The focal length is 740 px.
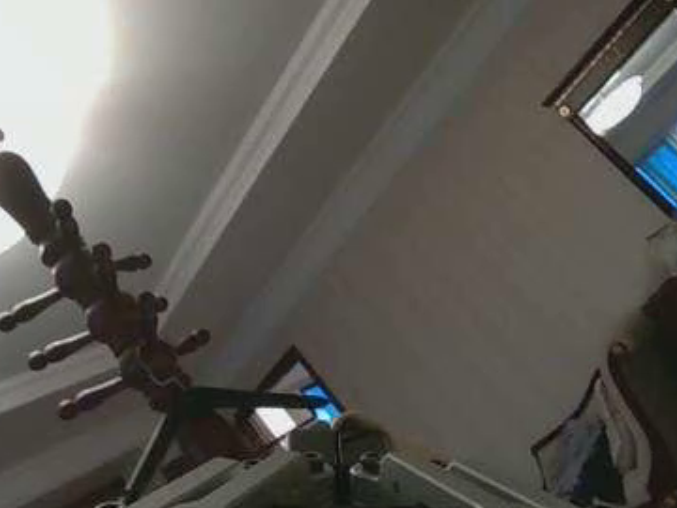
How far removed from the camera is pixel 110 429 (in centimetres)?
490.6

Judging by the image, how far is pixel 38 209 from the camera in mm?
1155

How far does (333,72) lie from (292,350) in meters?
2.321

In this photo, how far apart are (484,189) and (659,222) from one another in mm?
885

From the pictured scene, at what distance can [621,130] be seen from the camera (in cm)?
349.6

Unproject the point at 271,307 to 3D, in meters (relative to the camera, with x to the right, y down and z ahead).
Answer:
(-0.464, 0.373, 5.100)

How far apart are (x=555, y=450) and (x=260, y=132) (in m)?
2.251

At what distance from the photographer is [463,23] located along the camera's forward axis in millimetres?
3829

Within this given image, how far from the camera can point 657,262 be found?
3.268 metres

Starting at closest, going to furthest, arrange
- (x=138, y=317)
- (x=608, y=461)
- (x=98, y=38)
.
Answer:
(x=138, y=317) < (x=98, y=38) < (x=608, y=461)

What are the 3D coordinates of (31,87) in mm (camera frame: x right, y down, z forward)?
(-969, -526, 2276)

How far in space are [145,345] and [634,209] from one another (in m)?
3.045

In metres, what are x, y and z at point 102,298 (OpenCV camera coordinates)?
(-0.360, 0.068, 1.106)

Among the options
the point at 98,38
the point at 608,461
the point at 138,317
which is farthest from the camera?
the point at 608,461

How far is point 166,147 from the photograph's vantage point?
10.140 feet

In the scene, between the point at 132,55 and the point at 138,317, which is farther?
the point at 132,55

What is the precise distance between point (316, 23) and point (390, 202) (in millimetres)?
1440

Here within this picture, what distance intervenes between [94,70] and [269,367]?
3179mm

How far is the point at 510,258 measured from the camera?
399.9 cm

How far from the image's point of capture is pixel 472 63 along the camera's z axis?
387.8cm

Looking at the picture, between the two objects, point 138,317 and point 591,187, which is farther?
point 591,187

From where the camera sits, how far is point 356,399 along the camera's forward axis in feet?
15.578
